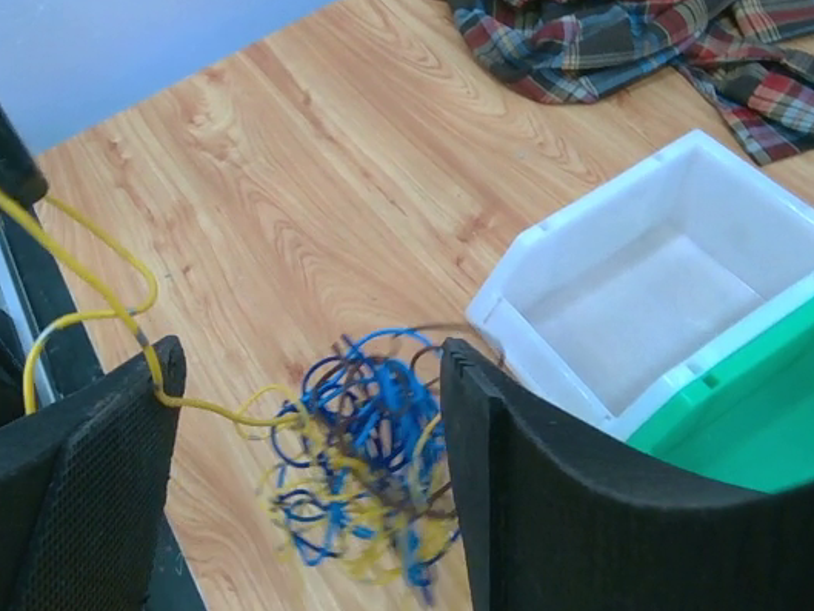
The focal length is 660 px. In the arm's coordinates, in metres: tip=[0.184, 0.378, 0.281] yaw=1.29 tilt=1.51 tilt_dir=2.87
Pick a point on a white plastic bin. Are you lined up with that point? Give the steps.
White plastic bin: pixel (633, 288)
Where the gripper would land if lowered straight down: (401, 593)
Offset right in the picture ≈ 0.166 m
Offset up in the picture ≈ 0.180 m
Picture right, in the arm's axes = (cos(yaw), sin(yaw)) = (cos(1.29), sin(1.29)) = (0.277, 0.961)
Picture up, in the arm's axes = (-sin(yaw), cos(yaw)) = (-0.961, 0.277)
Move = offset right × picture right + offset up × picture up = 0.166 × (0.277, 0.961) + 0.180 × (-0.961, 0.277) = (-0.127, 0.209) m
New position = tip + move = (0.184, 0.378) + (-0.127, 0.209) = (0.057, 0.587) m
Length of the move = √((-0.127)² + 0.209²) = 0.245 m
Lined up (within 0.02 m)? 0.245 ≥ 0.02, so no
